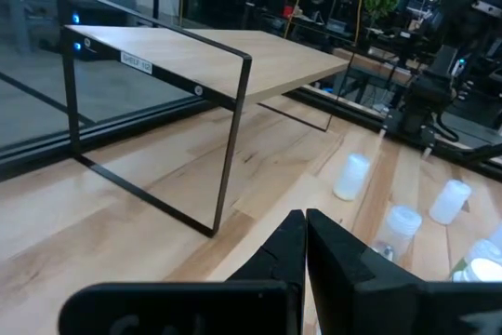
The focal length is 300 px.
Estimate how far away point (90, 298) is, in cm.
3.6
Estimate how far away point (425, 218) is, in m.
0.450
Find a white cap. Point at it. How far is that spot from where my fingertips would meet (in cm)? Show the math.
Where the fingertips would meet: at (304, 223), depth ≈ 11.0 cm
White cap: at (404, 220), depth ≈ 31.8 cm
Forward = object depth - fingertip depth = 31.8 - 11.0 = 20.8 cm
Right of the fingertips ≈ 12.6 cm
Down from the fingertips ≈ 3.3 cm
Distance = √(forward² + right² + down²) = √(20.8² + 12.6² + 3.3²) = 24.5 cm
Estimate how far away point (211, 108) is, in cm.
59.7
